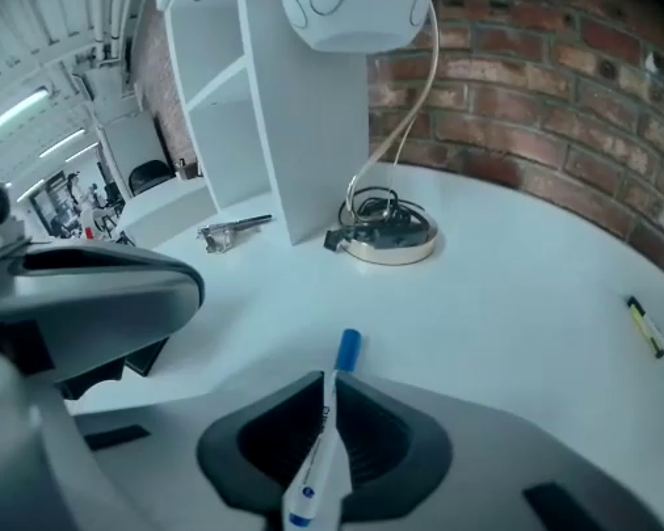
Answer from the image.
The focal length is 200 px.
<question>Point to a blue cap.</question>
<answer>[348, 350]</answer>
